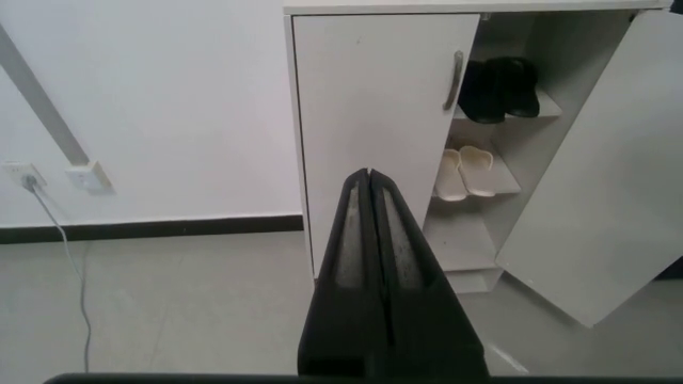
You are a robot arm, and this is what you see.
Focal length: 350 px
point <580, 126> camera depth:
56.4 centimeters
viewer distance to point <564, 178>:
62.6 centimeters
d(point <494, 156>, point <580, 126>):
27.3 centimeters
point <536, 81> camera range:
65.8 centimeters
